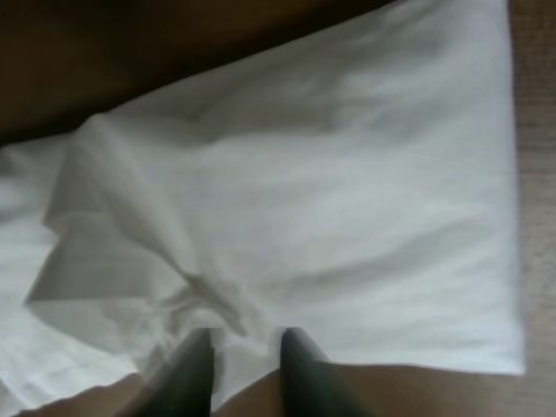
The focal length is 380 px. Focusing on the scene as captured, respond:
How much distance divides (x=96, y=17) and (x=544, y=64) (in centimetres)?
19.1

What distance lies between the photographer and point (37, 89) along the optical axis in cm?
19.1

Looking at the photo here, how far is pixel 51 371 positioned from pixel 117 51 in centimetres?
25.8

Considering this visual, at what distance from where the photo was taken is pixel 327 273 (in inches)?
6.92

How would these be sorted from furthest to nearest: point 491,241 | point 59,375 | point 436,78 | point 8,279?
point 59,375 > point 8,279 > point 491,241 > point 436,78

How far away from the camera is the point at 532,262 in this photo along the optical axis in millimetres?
186

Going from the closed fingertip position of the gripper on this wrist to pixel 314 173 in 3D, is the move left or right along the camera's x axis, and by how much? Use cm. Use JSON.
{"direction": "right", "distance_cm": 2.2}

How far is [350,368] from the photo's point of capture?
0.241 meters

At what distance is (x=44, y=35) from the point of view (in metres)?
0.178

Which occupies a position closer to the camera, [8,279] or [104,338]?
[104,338]

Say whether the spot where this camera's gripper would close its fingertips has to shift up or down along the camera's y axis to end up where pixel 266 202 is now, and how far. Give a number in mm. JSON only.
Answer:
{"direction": "up", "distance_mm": 37}

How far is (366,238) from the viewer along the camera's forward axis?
0.165 metres

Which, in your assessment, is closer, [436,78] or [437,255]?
[436,78]

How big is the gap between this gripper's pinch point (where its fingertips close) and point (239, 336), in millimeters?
120

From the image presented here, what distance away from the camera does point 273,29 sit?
0.160m

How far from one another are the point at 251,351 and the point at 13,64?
8.05 inches

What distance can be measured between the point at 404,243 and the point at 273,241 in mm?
56

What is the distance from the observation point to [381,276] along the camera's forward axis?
0.173 m

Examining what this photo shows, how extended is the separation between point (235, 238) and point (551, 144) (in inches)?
5.39

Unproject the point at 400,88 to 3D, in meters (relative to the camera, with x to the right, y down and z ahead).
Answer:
(0.043, -0.043, 0.137)

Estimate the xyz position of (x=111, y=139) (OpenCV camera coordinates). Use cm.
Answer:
(-7.4, -3.1, 16.1)

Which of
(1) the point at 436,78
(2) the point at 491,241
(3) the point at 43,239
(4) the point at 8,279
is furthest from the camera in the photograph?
(4) the point at 8,279

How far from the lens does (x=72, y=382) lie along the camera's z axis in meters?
0.290

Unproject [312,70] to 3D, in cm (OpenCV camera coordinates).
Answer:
(1.2, -5.1, 14.1)

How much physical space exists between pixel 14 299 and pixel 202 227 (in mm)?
187

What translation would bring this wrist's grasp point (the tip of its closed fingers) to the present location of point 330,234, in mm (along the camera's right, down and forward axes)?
(31, -23, 71)

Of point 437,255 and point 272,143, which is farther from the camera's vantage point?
point 437,255
